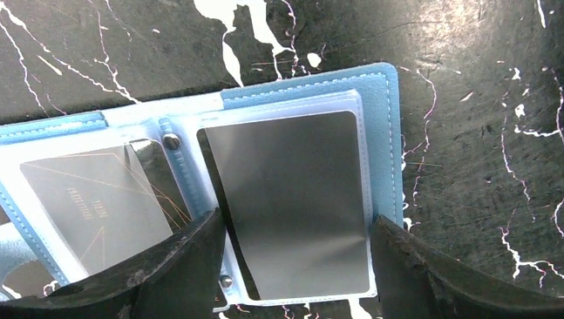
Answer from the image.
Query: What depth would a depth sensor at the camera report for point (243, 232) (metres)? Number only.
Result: 0.150
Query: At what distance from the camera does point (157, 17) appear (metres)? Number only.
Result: 0.121
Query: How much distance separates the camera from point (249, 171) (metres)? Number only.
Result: 0.137
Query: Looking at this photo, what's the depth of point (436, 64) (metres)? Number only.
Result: 0.121
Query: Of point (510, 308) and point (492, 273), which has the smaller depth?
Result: point (510, 308)
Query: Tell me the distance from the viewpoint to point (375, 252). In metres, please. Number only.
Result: 0.125
